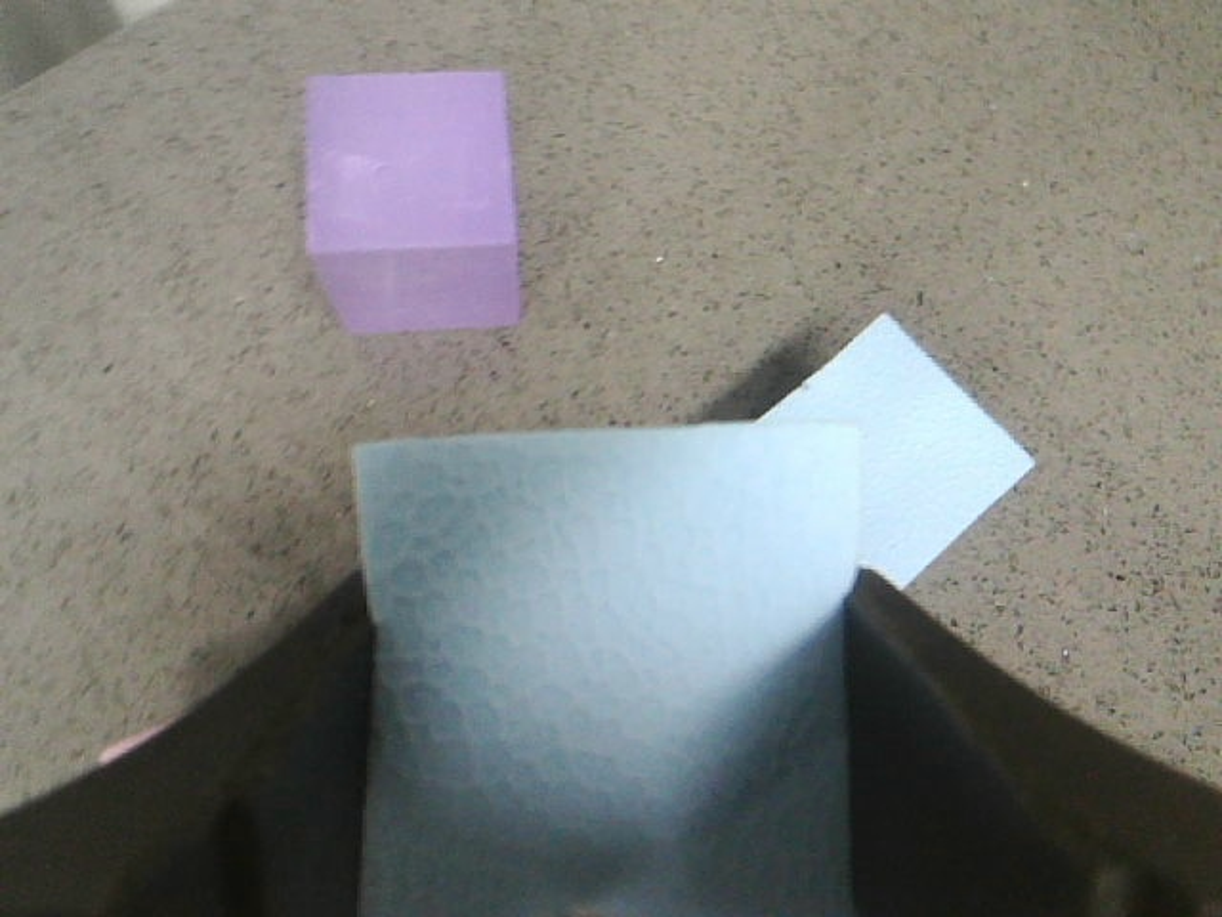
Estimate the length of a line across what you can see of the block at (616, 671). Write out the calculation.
Actual size: about 5.1 cm
Edge pixels: (376, 675), (840, 668)
Apparent size = sqrt((840 - 376)^2 + (675 - 668)^2) = 464 px
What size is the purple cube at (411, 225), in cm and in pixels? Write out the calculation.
Actual size: about 8.1 cm
Edge pixels: (404, 74), (417, 330)
Apparent size = sqrt((417 - 404)^2 + (330 - 74)^2) = 256 px
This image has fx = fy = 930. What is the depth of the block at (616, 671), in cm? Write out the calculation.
Distance = focal length * actual size / apparent size = 930 * 5.1 / 464 = 10.2 cm
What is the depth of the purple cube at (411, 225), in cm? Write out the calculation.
Distance = focal length * actual size / apparent size = 930 * 8.1 / 256 = 29.4 cm
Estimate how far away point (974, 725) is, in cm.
7.8
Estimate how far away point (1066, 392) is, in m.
0.34
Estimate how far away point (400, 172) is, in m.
0.28
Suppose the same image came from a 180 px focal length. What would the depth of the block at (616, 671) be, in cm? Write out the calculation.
Distance = focal length * actual size / apparent size = 180 * 5.1 / 464 = 2.0 cm
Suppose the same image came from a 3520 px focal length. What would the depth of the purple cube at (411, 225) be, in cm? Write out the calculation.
Distance = focal length * actual size / apparent size = 3520 * 8.1 / 256 = 111.4 cm
